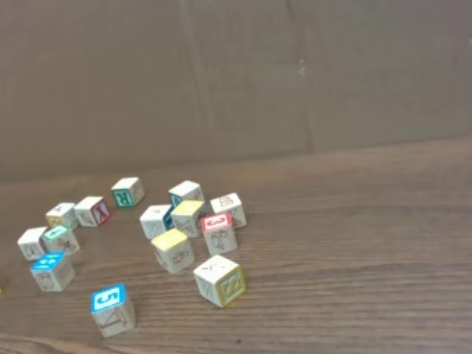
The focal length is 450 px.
width (the bright blue printed cube seen at (50, 270)) - 4.1 centimeters.
the white cube seen at (113, 311) grasp width - 3.4 centimeters.
larger camera distance the bright blue printed cube seen at (50, 270) or the white cube seen at (113, 311) - The bright blue printed cube.
